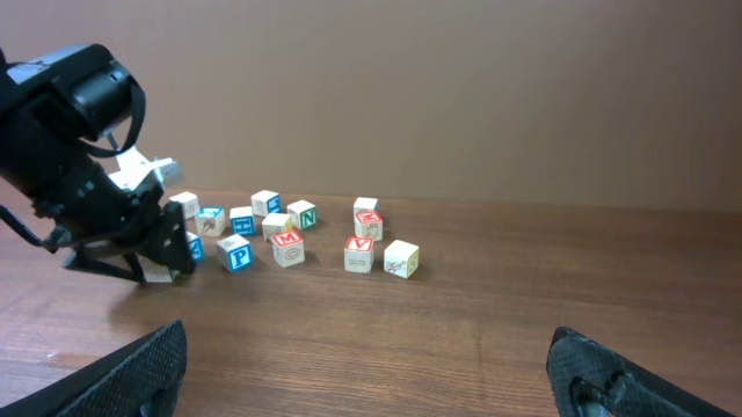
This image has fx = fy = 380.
- Forward gap along the tool axis between gripper tips and the pale wooden letter cube seen at 400,253?
- Roughly 295 millimetres.
- Relative to my gripper, is the pale wooden letter cube seen at 400,253 on the left or the right?
- Right, no doubt.
- What forward distance along the tool axis separates the fingertips from the red-faced cube seen at 369,224?
- Roughly 367 millimetres ahead of the tips.
